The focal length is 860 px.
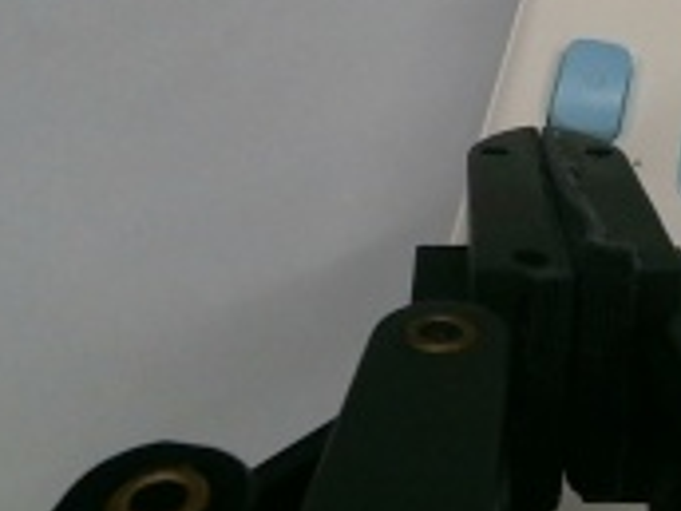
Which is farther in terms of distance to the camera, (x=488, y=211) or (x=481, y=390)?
(x=488, y=211)

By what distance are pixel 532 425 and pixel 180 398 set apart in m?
0.091

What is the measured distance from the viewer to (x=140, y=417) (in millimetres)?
160

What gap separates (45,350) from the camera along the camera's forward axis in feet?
0.557

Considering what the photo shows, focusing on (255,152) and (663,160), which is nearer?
(663,160)

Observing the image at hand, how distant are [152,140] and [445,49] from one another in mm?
64

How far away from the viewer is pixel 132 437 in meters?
0.159

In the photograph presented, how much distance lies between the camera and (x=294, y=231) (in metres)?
0.169

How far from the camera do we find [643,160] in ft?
0.411

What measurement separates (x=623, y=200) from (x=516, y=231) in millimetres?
13

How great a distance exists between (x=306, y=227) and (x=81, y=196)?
0.048 meters

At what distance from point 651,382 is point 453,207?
0.290 feet

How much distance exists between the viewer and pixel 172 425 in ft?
0.519

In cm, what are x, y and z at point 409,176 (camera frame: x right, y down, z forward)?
(1.4, -1.6, 16.9)

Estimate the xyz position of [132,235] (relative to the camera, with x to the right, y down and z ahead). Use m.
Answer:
(-0.040, -0.004, 0.176)

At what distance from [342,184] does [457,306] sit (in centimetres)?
9.5

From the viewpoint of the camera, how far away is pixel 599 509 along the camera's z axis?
106mm

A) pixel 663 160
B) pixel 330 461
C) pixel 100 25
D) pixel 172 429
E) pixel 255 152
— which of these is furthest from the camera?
pixel 100 25

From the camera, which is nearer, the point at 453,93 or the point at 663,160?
the point at 663,160

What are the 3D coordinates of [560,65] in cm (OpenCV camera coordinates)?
(3.6, -3.1, 13.5)

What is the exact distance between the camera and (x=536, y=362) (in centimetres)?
8.0

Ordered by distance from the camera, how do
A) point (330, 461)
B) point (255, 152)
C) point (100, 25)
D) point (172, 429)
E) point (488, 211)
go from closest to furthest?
point (330, 461) < point (488, 211) < point (172, 429) < point (255, 152) < point (100, 25)

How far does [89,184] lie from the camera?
0.184 metres
